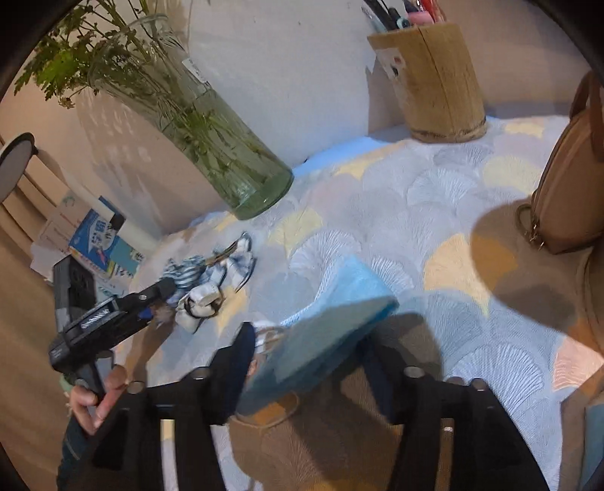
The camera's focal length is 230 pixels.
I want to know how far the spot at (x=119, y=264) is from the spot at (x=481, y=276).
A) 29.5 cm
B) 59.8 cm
B)
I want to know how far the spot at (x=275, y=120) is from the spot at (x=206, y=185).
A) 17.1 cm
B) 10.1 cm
A)
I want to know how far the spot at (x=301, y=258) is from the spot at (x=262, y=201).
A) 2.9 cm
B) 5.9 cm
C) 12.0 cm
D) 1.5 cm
C)
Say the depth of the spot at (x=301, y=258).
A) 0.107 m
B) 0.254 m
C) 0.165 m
C)
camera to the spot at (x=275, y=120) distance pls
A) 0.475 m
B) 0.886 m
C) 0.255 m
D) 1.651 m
C)
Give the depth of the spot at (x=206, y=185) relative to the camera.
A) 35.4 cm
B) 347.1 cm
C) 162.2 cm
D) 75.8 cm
A)
